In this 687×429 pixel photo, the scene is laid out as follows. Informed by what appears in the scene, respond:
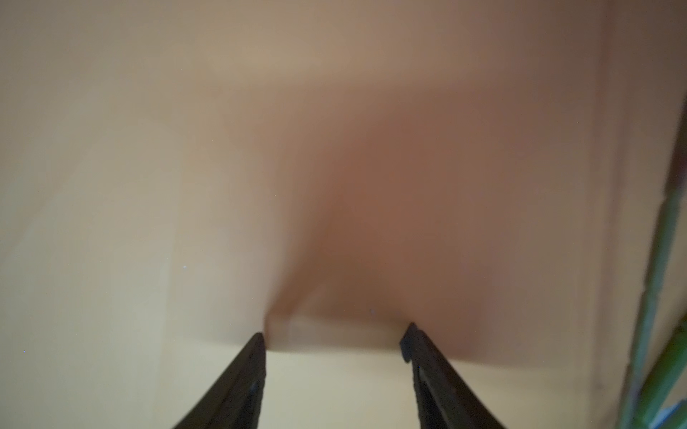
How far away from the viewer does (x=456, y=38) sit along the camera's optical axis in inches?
2.76

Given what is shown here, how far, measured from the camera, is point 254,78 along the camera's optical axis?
75 mm

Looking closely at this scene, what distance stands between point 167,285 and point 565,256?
0.484ft

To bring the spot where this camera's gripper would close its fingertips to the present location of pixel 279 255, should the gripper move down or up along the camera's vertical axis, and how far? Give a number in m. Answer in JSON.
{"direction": "up", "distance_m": 0.034}

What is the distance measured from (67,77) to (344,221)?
0.326 feet

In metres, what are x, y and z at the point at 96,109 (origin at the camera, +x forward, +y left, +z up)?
(0.079, 0.079, 0.031)

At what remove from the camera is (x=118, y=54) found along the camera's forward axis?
0.075m

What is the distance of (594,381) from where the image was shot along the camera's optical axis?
96mm

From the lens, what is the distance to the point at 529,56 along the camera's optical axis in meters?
0.070

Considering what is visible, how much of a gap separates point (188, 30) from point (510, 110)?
100 millimetres

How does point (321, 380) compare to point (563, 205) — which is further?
point (321, 380)

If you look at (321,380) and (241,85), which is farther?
(321,380)

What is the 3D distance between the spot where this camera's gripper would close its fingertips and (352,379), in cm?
1.9

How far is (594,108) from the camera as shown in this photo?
73 mm

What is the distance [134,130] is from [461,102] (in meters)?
0.106

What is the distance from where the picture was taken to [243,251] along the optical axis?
9.0cm

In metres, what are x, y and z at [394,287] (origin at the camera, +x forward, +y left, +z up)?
(0.090, -0.021, -0.027)

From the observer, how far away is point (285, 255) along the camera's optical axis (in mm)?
89

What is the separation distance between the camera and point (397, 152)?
7.8 cm

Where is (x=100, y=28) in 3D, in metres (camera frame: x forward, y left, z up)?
(0.073, 0.072, 0.052)

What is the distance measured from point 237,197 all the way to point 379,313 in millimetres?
66

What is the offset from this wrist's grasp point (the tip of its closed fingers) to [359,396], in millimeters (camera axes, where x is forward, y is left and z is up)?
(8, -10, -24)

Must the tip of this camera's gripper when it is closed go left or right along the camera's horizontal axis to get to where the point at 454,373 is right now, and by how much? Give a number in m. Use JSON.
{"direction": "right", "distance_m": 0.036}
